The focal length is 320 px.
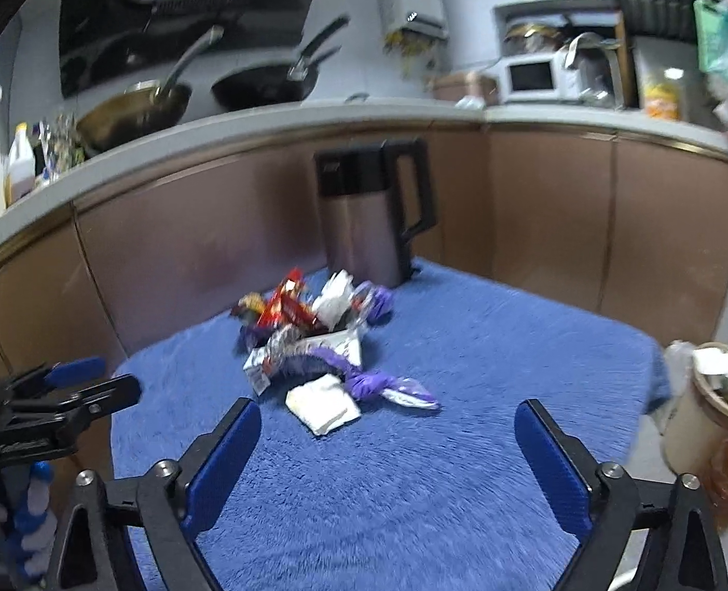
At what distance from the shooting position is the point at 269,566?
15.5 centimetres

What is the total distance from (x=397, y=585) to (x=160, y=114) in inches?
34.39

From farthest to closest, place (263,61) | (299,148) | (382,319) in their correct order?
(263,61) > (299,148) > (382,319)

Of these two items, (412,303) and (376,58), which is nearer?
(412,303)

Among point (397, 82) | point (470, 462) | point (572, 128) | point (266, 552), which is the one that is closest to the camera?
point (266, 552)

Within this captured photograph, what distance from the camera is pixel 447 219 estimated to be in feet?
3.037

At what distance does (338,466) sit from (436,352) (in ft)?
0.578

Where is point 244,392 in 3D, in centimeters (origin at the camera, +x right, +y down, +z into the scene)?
(-13.8, 10.9, 33.7)

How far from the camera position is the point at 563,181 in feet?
2.684

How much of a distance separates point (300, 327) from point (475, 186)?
0.858 metres

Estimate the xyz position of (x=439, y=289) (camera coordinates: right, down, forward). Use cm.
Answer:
(11.8, -1.0, 49.5)

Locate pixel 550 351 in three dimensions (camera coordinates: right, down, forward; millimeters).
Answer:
(210, 62, 314)

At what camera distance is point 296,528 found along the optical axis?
0.186 m

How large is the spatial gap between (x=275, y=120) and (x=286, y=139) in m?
0.046

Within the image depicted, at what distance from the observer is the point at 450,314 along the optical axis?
1.384 feet

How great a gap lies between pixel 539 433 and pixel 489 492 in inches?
5.83

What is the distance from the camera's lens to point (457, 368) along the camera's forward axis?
1.059 feet

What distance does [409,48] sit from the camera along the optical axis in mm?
1247

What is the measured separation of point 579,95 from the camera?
3.105 feet

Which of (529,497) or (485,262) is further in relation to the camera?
(485,262)

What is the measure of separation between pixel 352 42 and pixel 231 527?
160.3cm

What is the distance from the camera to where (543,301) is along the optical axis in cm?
41.4

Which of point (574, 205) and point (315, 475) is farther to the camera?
point (574, 205)
